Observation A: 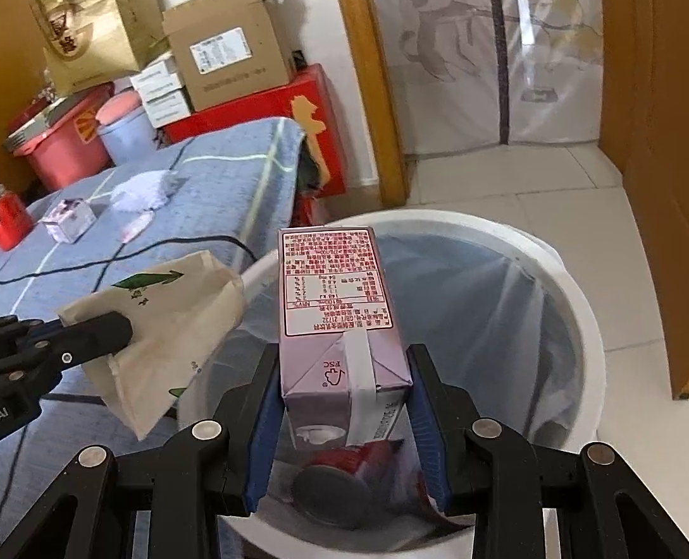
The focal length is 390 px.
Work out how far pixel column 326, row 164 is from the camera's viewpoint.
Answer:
93.6 centimetres
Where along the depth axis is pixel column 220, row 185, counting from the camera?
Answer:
39.8 centimetres
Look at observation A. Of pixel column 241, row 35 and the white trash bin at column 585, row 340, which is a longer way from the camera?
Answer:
Pixel column 241, row 35
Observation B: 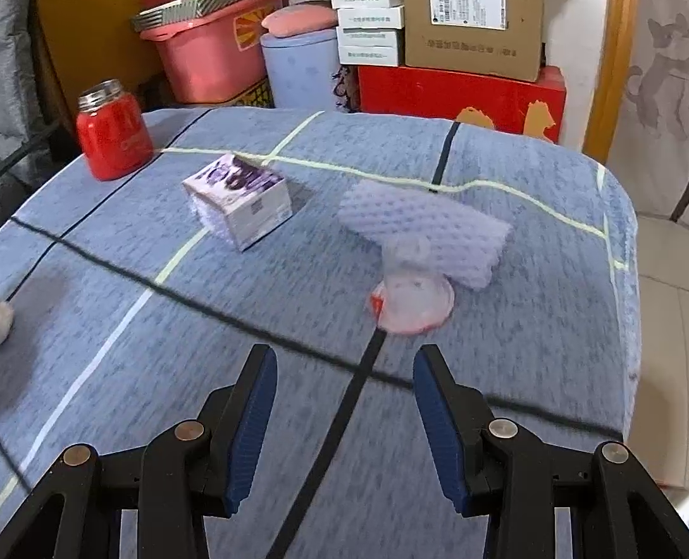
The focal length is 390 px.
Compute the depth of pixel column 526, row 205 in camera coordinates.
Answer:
26.5 centimetres
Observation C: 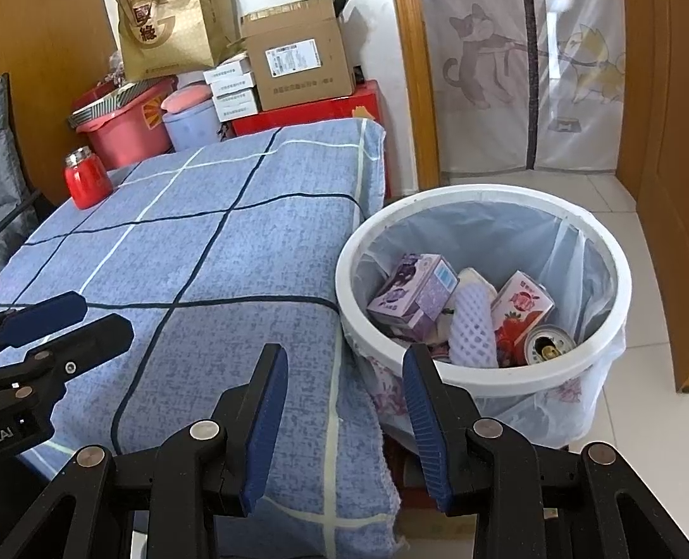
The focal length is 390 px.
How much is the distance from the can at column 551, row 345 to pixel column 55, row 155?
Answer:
119.5 centimetres
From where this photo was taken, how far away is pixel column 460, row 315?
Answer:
31.1 centimetres
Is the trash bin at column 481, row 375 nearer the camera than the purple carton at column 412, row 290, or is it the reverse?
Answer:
The trash bin
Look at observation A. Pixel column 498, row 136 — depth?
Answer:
127.7 centimetres
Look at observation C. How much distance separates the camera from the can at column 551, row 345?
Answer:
26.8 centimetres
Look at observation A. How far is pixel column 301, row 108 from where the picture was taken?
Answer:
82.6 centimetres
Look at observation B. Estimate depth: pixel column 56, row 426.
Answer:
17.6 centimetres
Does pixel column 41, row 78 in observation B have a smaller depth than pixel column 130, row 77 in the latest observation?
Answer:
Yes
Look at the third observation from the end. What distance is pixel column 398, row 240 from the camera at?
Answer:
29.4 centimetres
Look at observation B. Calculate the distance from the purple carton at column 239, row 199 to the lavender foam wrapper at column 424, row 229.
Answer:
12.1 centimetres
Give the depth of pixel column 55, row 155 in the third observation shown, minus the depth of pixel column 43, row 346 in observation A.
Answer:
70.8 centimetres
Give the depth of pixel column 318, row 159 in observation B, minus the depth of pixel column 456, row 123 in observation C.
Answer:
-99.1 centimetres
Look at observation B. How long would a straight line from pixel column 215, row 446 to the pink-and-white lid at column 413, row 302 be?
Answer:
16.1 centimetres
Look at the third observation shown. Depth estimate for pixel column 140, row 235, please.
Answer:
44.8 centimetres
